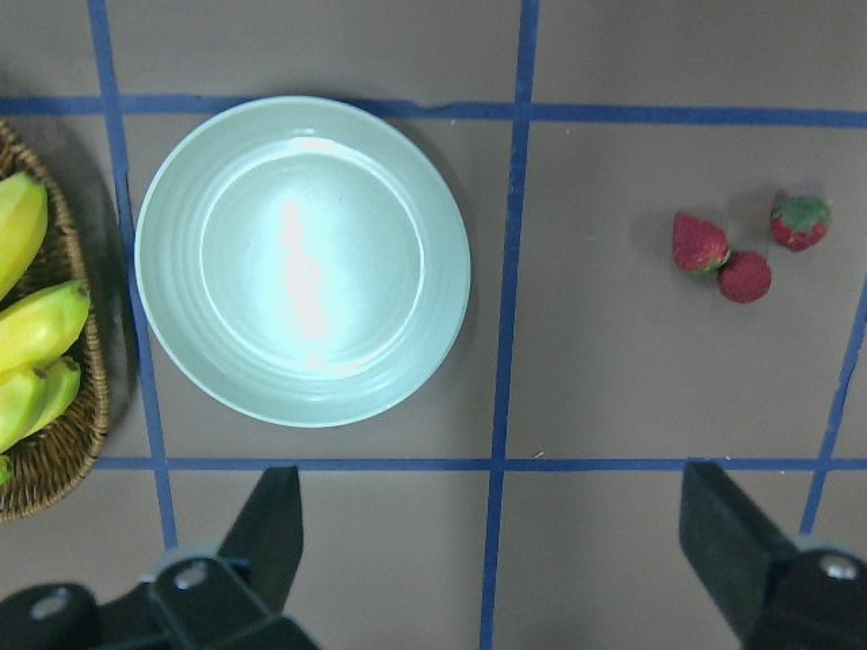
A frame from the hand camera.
### What's bigger in reality, the pale mint plate at column 302, row 251 or the strawberry at column 799, row 217?
[A] the strawberry [B] the pale mint plate
[B] the pale mint plate

### Going by the photo, to move the strawberry at column 799, row 217 to where the pale mint plate at column 302, row 251 is, would you go right or left?
[A] right [B] left
[B] left

